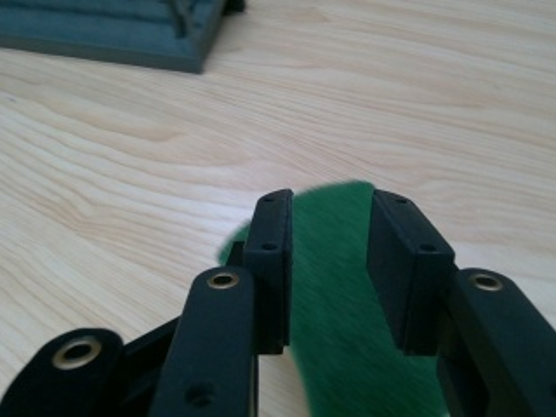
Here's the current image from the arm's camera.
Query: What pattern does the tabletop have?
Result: light wood grain
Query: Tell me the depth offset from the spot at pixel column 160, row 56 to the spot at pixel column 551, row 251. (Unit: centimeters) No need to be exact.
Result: Roughly -10 cm
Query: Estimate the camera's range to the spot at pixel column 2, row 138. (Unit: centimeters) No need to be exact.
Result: Roughly 25 cm
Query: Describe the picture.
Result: A black two-fingered gripper is positioned over a green, fuzzy-looking item on a pale surface, with part of a dark, flat object at the top left.
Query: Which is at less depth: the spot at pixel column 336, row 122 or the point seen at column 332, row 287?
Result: The point seen at column 332, row 287
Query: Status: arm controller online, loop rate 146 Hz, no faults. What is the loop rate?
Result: The loop rate is 146 Hz.
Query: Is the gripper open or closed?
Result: The gripper is open.
